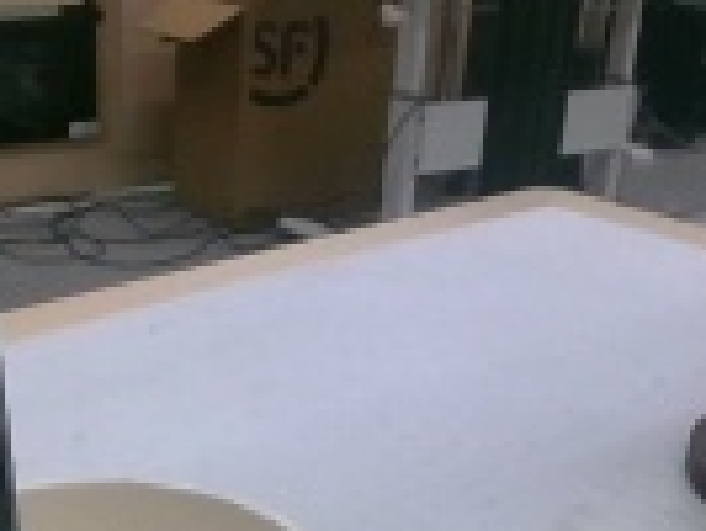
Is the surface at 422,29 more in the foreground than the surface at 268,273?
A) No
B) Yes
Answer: A)
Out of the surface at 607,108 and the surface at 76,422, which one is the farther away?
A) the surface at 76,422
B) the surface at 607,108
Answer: B)
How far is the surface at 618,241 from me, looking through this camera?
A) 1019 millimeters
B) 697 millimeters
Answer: B)
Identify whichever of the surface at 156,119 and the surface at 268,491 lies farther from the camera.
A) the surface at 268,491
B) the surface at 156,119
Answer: B)
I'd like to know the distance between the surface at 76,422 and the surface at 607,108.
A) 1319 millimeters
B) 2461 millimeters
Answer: B)
